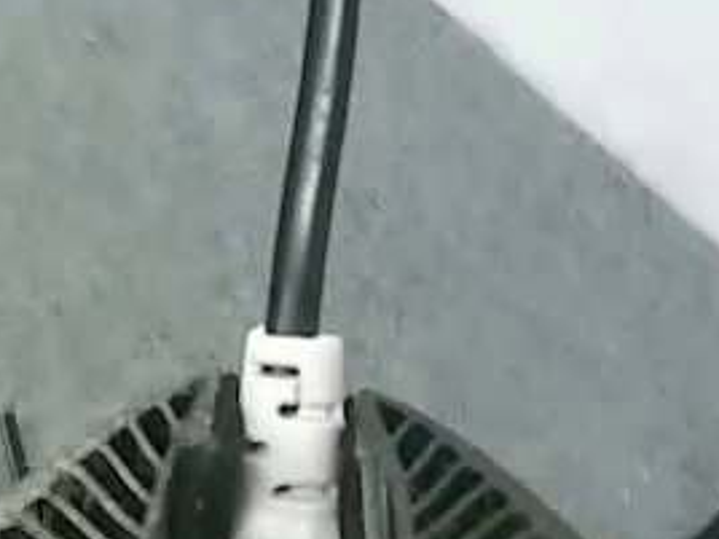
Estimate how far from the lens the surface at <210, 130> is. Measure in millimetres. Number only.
452
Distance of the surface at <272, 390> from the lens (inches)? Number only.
5
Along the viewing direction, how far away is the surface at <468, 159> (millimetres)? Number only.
479
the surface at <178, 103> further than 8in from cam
yes
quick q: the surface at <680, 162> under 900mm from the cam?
yes
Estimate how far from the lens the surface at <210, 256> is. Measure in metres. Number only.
0.43
